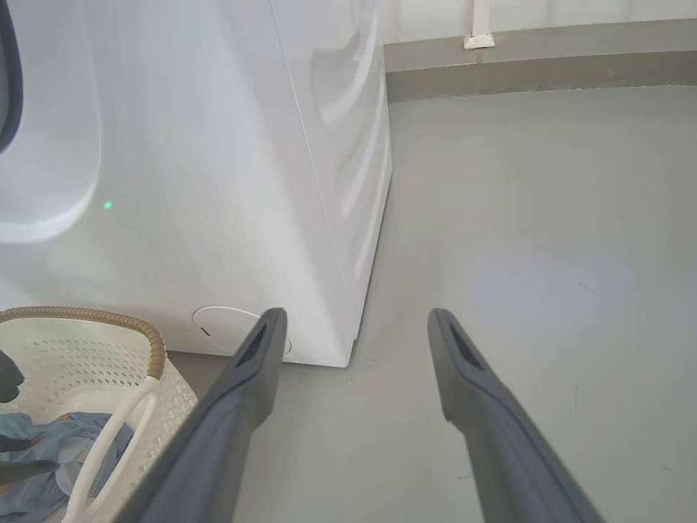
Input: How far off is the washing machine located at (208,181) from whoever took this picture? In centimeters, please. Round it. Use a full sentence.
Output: From where the picture was taken, the washing machine located at (208,181) is about 21 centimeters away.
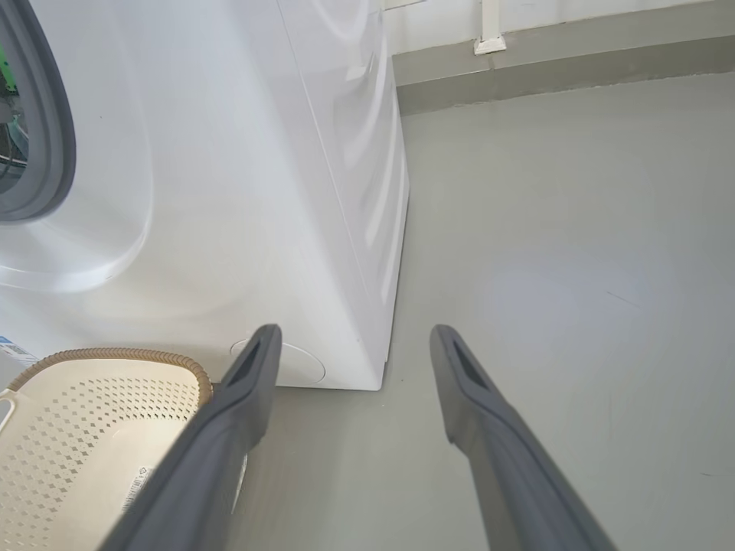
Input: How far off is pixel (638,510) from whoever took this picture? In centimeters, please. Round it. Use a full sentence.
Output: From where the picture was taken, pixel (638,510) is about 31 centimeters away.
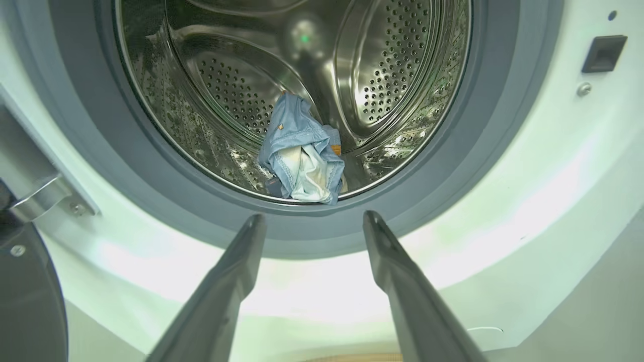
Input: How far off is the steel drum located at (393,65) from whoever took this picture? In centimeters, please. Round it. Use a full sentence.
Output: From where the picture was taken, the steel drum located at (393,65) is about 47 centimeters away.
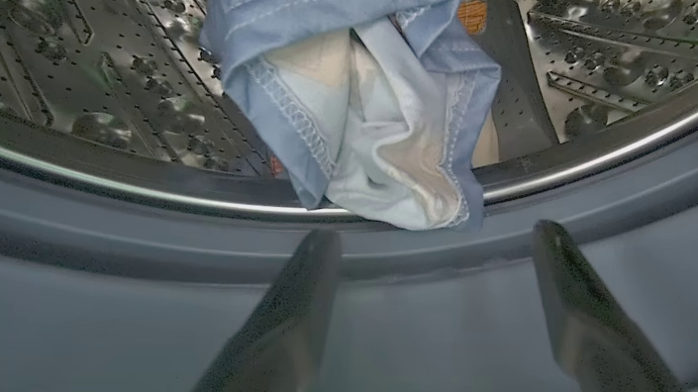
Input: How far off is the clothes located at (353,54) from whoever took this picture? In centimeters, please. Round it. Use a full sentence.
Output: From where the picture was taken, the clothes located at (353,54) is about 14 centimeters away.
